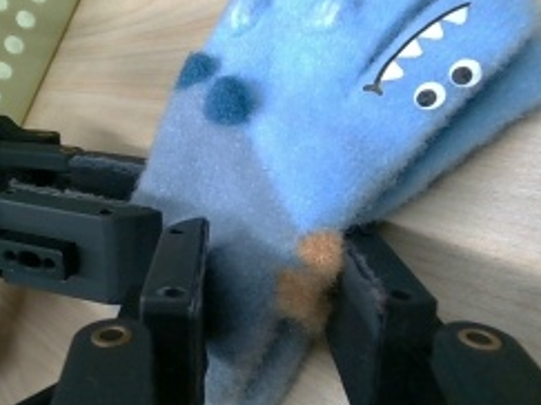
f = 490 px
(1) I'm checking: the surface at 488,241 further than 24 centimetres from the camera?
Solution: No.
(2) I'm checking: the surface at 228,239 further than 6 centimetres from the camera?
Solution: Yes.
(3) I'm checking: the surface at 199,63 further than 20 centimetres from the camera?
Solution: No.
